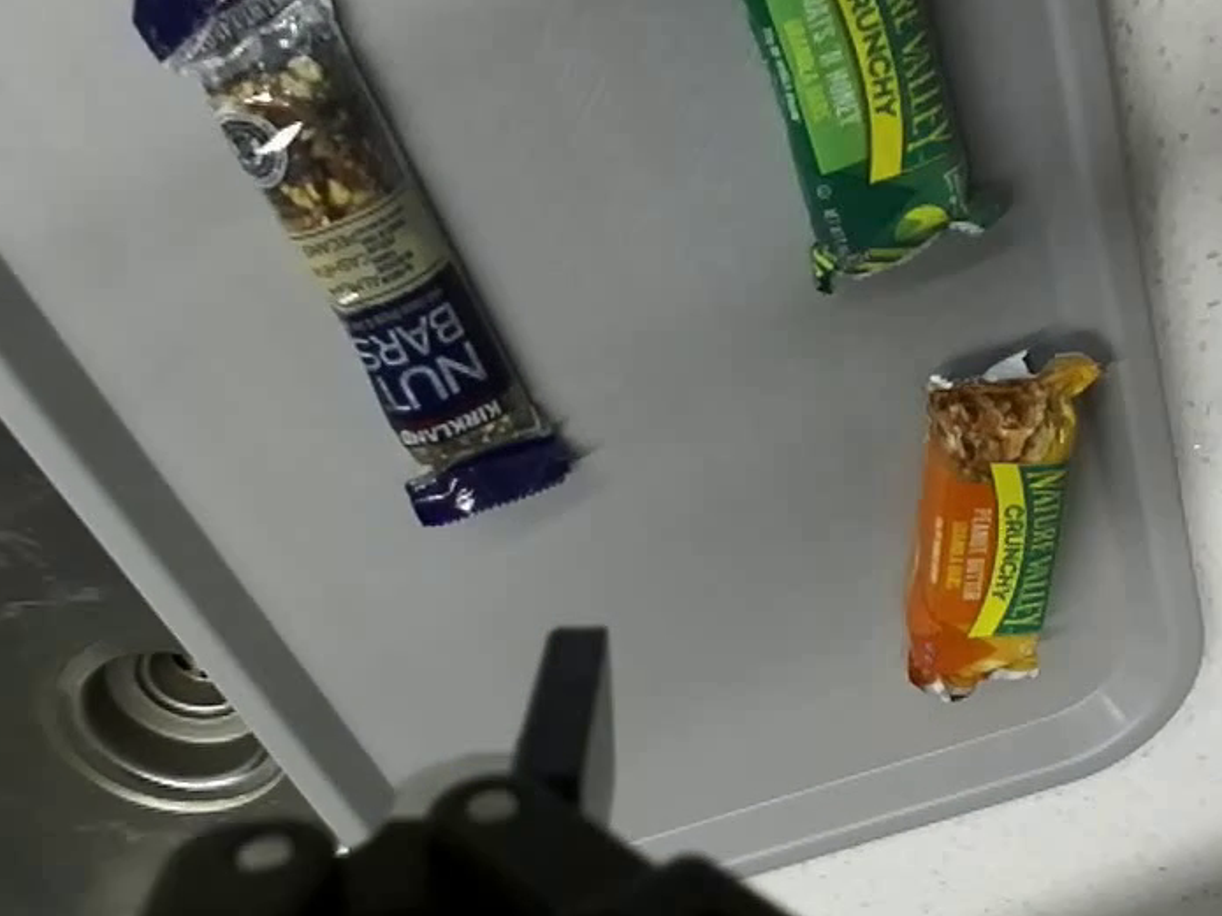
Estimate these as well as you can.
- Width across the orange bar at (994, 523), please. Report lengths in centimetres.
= 4.3
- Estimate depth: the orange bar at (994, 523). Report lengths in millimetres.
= 381
